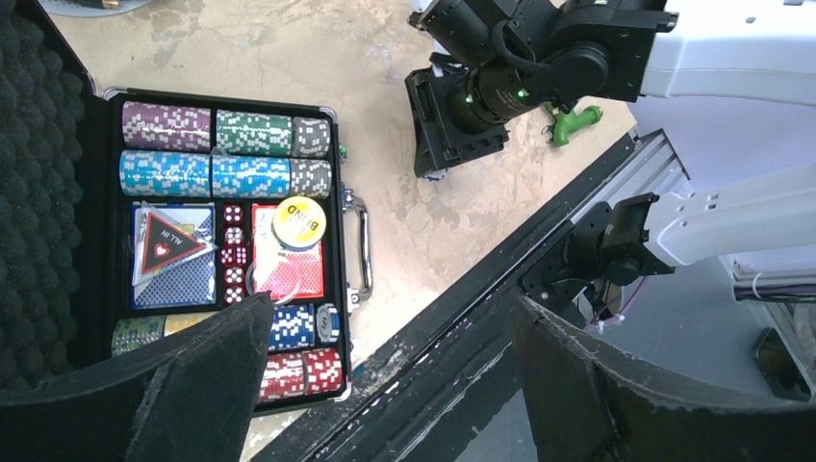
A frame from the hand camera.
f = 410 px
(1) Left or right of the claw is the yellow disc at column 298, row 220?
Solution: Left
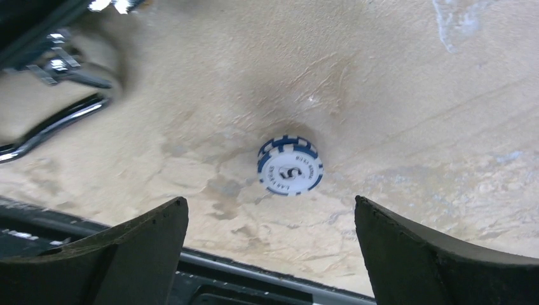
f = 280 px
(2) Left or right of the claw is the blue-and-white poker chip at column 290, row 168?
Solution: Right
